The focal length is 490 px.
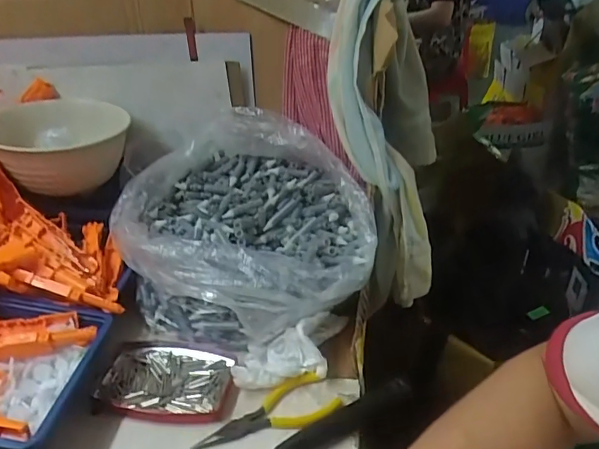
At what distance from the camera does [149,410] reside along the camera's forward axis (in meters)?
0.430

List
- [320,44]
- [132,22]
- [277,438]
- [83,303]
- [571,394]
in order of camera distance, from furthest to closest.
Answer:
1. [132,22]
2. [320,44]
3. [83,303]
4. [277,438]
5. [571,394]

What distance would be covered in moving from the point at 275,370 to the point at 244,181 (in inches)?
10.10

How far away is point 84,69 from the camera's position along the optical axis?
26.91 inches

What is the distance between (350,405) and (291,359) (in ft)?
0.224

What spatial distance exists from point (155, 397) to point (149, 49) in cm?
40.4

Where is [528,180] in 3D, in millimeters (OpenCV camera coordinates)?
(348, -67, 753)

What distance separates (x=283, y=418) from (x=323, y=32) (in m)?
0.435

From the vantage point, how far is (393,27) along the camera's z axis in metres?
0.473

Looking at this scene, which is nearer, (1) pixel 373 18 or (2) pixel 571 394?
(2) pixel 571 394

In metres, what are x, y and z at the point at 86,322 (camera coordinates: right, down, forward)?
(-0.198, 0.092, 0.458)

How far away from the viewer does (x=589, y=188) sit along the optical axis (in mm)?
1690

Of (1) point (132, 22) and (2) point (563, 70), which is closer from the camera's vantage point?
(1) point (132, 22)

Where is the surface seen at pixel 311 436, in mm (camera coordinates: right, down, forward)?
(9, 173, 402)

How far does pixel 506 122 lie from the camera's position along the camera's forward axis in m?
1.780

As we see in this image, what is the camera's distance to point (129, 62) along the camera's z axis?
610mm

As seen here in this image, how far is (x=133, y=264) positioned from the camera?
494 mm

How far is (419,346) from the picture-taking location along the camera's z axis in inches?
24.56

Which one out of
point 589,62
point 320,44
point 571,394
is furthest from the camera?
point 589,62

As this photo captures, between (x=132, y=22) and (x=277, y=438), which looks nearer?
(x=277, y=438)

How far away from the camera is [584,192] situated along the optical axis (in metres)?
1.701

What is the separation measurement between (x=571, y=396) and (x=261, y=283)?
257 millimetres

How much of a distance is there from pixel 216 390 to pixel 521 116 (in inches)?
67.60
